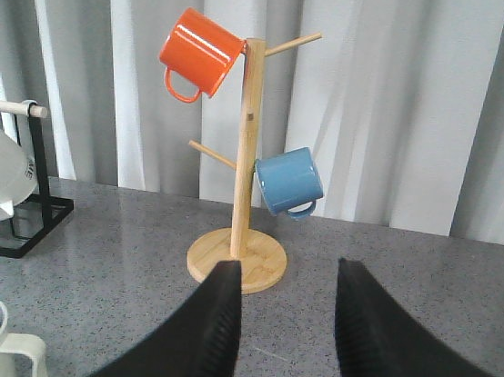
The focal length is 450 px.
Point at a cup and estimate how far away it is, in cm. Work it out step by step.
Location: (201, 50)
Opposite edges: (166, 40), (223, 78)
Size in the image = √((223 - 166)² + (78 - 40)²) = 69 px
Physical size ≈ 6.8 cm
Distance = focal length · physical size / size in the image = 450 · 6.8 / 69 = 44.3 cm
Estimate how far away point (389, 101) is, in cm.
65.1
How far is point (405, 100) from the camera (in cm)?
64.9
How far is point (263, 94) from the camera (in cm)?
67.3
